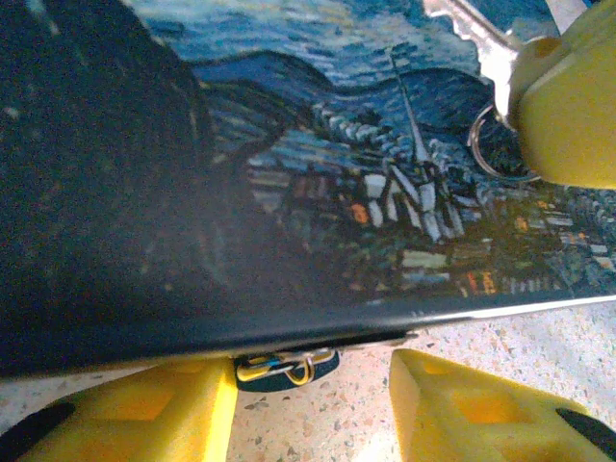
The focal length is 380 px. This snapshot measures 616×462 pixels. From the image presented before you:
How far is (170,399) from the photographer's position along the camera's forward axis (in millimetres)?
68

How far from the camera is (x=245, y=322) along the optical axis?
42 millimetres

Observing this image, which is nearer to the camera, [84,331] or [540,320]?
[84,331]

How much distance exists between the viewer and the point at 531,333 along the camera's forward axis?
17.3cm

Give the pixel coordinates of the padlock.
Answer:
(286, 370)

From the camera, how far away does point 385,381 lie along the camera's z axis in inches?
5.05

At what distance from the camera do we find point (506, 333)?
0.17 m

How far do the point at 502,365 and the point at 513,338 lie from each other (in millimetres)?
16

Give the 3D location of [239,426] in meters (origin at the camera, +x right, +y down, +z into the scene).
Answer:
(-0.019, 0.054, 0.102)

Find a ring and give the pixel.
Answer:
[496,144]

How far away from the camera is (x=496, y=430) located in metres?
0.06

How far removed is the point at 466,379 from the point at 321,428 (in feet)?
0.19

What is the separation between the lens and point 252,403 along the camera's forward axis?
0.347ft

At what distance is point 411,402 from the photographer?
0.08m

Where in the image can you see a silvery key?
[474,39]

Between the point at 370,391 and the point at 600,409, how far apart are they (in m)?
0.13

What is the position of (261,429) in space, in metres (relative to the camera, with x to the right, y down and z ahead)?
(-0.013, 0.056, 0.104)

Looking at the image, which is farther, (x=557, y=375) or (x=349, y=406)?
(x=557, y=375)
